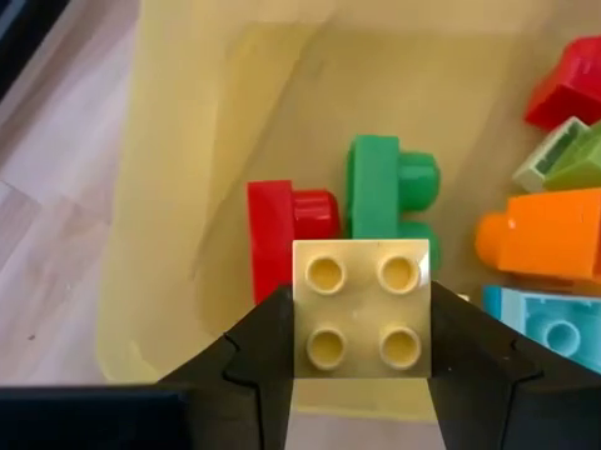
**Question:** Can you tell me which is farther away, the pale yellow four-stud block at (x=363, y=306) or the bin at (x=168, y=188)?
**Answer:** bin

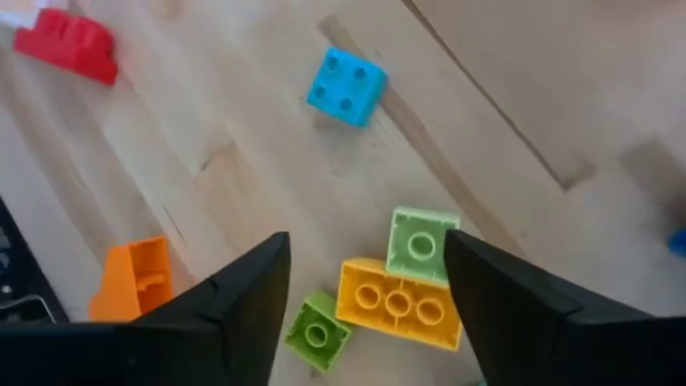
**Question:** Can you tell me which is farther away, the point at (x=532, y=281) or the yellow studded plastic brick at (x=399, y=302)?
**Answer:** yellow studded plastic brick at (x=399, y=302)

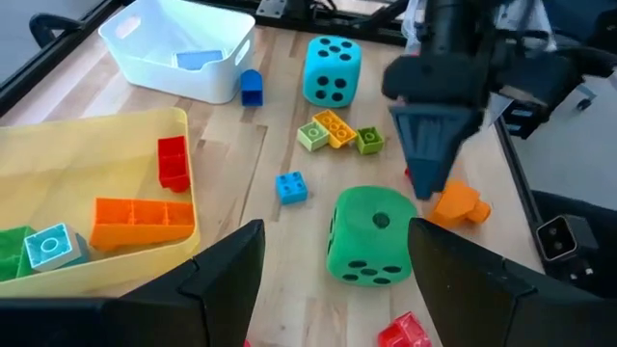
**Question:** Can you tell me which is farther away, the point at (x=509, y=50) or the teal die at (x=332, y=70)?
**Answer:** teal die at (x=332, y=70)

